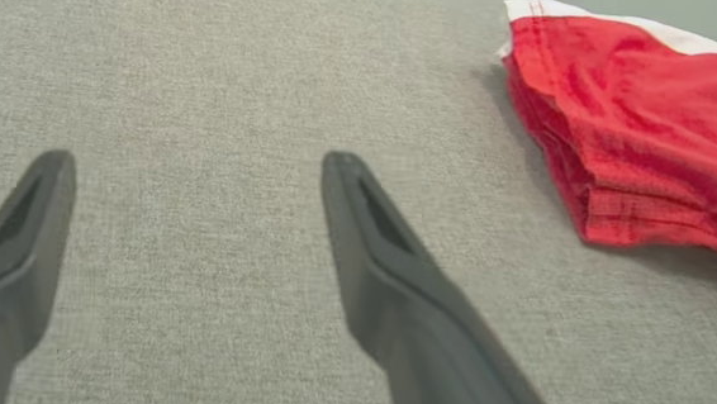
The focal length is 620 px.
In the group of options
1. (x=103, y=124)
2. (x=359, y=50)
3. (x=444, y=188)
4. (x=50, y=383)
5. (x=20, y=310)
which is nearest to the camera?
(x=20, y=310)

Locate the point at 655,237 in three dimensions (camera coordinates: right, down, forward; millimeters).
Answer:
(119, 13, 300)

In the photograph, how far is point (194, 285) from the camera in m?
0.209

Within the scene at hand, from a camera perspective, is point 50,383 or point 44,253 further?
point 50,383

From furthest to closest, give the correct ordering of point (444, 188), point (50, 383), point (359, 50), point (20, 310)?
point (359, 50) > point (444, 188) > point (50, 383) > point (20, 310)

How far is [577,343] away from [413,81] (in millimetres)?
156

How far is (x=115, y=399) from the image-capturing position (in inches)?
6.89

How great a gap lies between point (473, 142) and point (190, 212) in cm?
15.5

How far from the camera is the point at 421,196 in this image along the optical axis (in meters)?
0.282

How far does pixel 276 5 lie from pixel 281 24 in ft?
0.088

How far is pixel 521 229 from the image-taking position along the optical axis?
291 mm

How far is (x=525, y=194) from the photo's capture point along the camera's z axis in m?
0.310

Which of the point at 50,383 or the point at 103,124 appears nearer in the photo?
the point at 50,383

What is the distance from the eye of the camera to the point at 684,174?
29.5 cm

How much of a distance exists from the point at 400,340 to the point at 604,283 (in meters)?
0.220

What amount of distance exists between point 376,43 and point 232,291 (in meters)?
0.207

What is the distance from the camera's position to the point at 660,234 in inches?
11.77

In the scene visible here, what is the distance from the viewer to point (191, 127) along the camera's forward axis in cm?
26.0

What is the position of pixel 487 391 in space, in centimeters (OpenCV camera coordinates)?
(1.4, 2.1, 7.7)

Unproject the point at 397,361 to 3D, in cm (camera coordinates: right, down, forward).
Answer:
(0.4, 2.1, 8.7)

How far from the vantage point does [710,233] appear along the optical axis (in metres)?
0.301

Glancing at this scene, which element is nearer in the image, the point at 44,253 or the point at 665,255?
the point at 44,253

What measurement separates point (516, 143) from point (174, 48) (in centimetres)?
17.7
